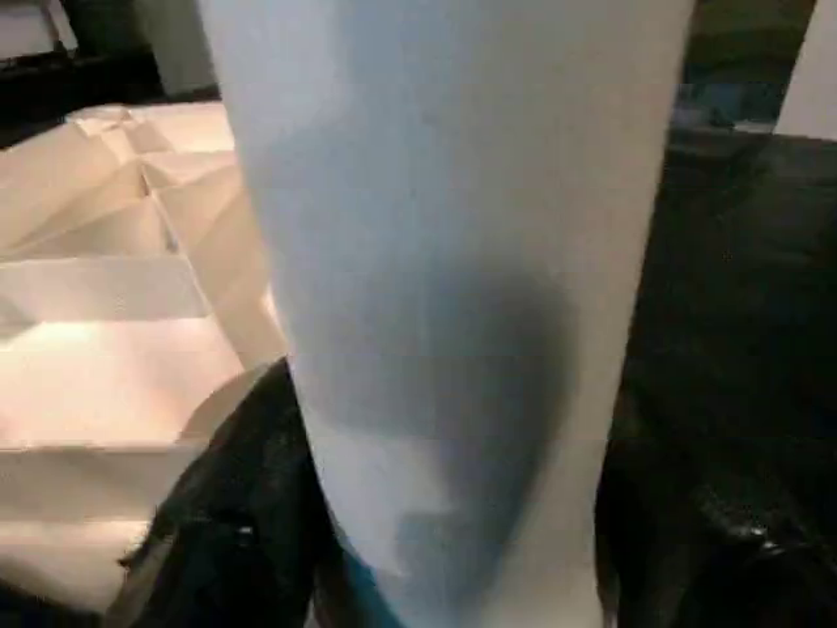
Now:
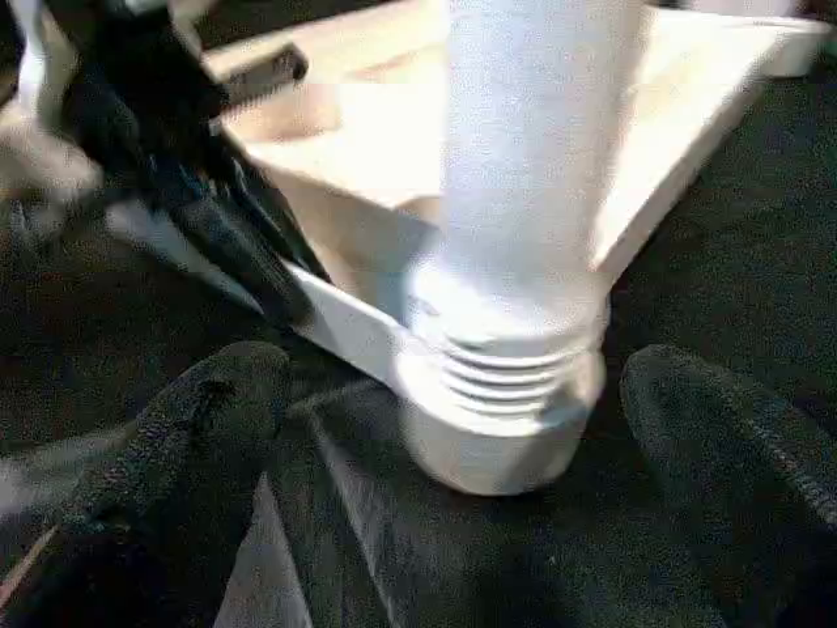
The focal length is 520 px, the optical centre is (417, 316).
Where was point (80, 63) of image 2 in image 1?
out of view
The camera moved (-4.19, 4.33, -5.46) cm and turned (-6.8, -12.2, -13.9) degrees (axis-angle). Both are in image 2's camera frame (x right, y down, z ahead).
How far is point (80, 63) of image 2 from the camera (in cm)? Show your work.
In image 1: out of view, so can't triangulate
Depth by eye ≈ 17.7 cm
